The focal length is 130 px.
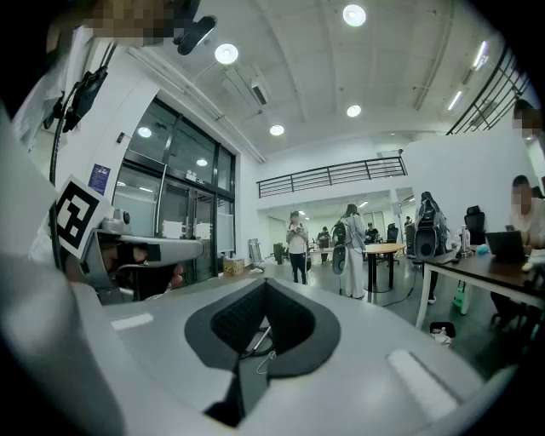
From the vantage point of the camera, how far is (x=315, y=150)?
15.993ft

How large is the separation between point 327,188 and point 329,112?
3.232 m

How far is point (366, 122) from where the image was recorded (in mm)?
4000

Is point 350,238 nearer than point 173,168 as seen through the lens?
Yes

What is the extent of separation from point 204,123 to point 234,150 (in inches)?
60.17

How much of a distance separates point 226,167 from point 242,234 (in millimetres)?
2535

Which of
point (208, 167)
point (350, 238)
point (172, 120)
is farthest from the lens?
point (208, 167)

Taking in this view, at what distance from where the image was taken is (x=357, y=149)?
4.221 m

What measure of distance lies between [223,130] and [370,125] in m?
5.958

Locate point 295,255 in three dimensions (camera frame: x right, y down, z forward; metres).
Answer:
(0.466, 0.704, 2.277)

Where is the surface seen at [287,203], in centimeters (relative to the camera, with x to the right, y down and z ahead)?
(64.7, -48.6, 487.2)

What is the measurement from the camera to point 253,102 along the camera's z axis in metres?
3.552

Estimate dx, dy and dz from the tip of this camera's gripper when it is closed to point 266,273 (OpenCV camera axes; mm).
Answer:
(-122, 1648, 3532)

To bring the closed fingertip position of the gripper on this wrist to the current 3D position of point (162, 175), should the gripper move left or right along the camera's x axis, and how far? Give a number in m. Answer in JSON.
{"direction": "left", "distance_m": 2.298}

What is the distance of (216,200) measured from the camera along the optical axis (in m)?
3.686

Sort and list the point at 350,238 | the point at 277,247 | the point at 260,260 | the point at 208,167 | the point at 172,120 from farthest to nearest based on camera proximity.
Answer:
the point at 277,247, the point at 260,260, the point at 208,167, the point at 172,120, the point at 350,238

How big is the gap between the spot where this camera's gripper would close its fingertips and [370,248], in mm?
2638

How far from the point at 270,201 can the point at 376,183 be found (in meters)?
4.028

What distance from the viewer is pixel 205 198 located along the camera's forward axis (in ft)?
11.034

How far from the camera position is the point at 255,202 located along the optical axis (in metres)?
5.338

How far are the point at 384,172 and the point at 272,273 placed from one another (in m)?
5.211

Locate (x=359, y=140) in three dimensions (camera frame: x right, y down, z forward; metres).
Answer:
(3.688, -3.166, 4.227)

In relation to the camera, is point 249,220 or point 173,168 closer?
point 173,168

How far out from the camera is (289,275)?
3333 mm

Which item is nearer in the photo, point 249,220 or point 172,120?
point 172,120

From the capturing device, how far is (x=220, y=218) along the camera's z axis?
3.898m

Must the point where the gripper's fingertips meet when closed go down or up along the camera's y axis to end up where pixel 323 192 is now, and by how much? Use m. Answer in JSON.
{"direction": "up", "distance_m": 0.945}
